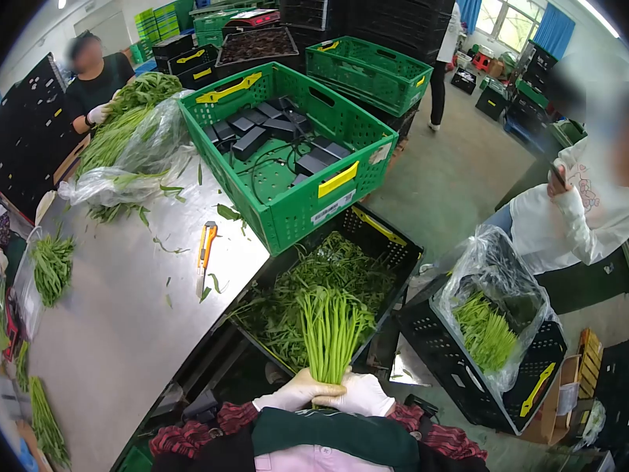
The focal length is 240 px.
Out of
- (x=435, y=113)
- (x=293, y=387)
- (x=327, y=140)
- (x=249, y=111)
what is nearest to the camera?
(x=293, y=387)

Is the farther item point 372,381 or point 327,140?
point 327,140

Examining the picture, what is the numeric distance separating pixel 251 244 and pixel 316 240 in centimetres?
45.5

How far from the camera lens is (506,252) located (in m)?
0.619

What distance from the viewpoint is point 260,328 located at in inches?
30.92

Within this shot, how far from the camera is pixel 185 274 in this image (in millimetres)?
593

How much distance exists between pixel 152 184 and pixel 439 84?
2.569 meters

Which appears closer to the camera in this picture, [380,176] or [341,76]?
[380,176]

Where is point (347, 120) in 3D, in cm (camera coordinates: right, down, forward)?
(9.7, -35.4, 67.5)

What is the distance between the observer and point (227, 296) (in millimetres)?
575

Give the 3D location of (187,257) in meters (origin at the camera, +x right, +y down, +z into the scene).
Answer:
(-0.359, 0.058, 0.614)

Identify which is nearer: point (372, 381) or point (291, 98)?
point (372, 381)

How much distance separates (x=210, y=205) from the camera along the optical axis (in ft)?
2.293

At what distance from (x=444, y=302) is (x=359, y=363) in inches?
31.97

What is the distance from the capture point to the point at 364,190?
0.674 metres

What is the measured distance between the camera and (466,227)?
5.399 feet

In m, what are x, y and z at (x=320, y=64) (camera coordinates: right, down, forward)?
(0.021, -0.939, 1.074)

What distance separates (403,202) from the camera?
1713 mm

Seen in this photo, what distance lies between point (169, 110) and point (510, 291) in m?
1.389

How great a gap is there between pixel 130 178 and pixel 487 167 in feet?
9.020

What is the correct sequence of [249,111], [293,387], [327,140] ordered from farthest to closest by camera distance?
[249,111], [327,140], [293,387]

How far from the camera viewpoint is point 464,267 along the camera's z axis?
566 mm

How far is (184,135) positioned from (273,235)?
62.3 centimetres
